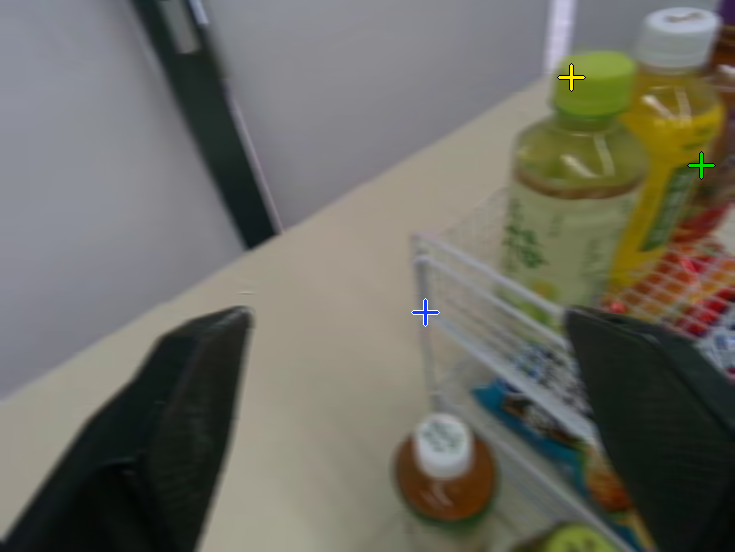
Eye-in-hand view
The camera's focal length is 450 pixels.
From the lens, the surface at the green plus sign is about 23.0 centimetres away.
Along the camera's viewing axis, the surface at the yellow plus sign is 18.1 centimetres out.
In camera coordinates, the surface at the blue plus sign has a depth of 29.2 centimetres.
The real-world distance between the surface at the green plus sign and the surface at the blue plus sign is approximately 16.9 centimetres.
